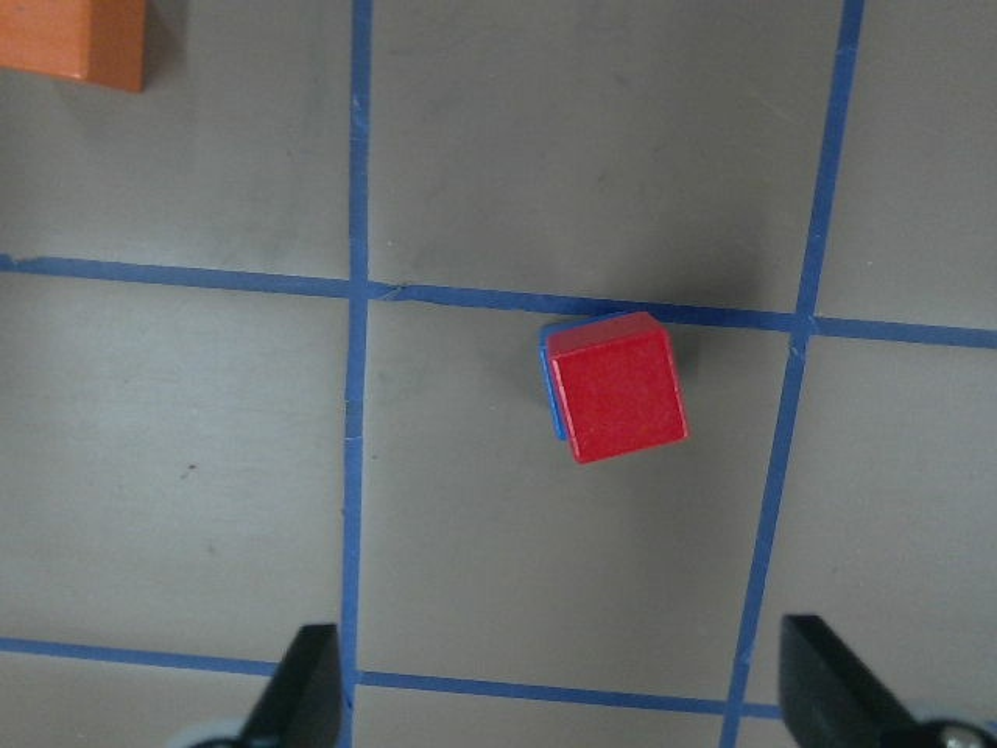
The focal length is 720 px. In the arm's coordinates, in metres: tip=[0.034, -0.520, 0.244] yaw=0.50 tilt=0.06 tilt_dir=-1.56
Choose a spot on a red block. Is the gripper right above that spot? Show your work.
Red block: pixel (614, 374)
Going straight down, the gripper lands at: (537, 404)
Offset right in the picture ≈ 0.030 m
Offset up in the picture ≈ 0.032 m
Picture right, in the arm's axes = (cos(yaw), sin(yaw)) = (cos(0.50), sin(0.50)) = (0.878, 0.479)
Picture up, in the arm's axes = (-sin(yaw), cos(yaw)) = (-0.479, 0.878)
Move = offset right × picture right + offset up × picture up = 0.030 × (0.878, 0.479) + 0.032 × (-0.479, 0.878) = (0.011, 0.042) m
Goal = tip + move = (0.034, -0.520) + (0.011, 0.042) = (0.045, -0.478) m
Length of the move = √(0.011² + 0.042²) = 0.043 m
Lined up (within 0.02 m)? 0.043 ≥ 0.02, so no
